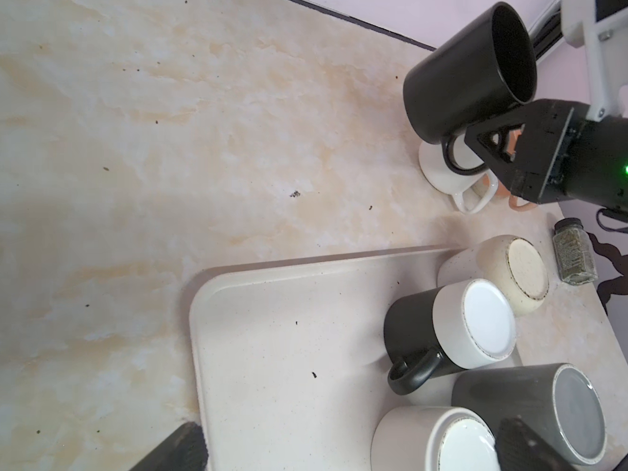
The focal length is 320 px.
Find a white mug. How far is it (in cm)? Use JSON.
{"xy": [434, 460], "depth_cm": 23.3}
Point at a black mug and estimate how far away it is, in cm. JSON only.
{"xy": [449, 327], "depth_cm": 27.0}
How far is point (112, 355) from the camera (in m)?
0.228
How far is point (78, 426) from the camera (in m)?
0.208
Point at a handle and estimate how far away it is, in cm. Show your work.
Location: (405, 378)
Edges: (391, 387), (437, 347)
Size in the image = √((437 − 391)² + (387 − 347)²) = 61 px
Physical size ≈ 5.3 cm
Depth = focal length × physical size / size in the image = 320 × 5.3 / 61 = 27.8 cm
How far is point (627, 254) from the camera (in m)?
0.620
